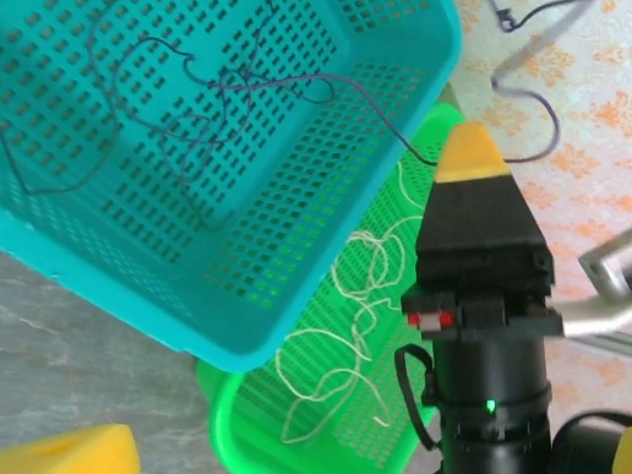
Q1. is the green basket @ (338, 473) close enough for the fingertips if they can only reach 40 inches? Yes or no?
A1. Yes

Q2. Horizontal direction for moving the green basket @ (338, 473) to the teal basket @ (212, 261)? (left/right)
A2. Left

Q3. Is the teal basket @ (212, 261) down or up from the green basket @ (338, 473) as it appears in the image?
A3. Up

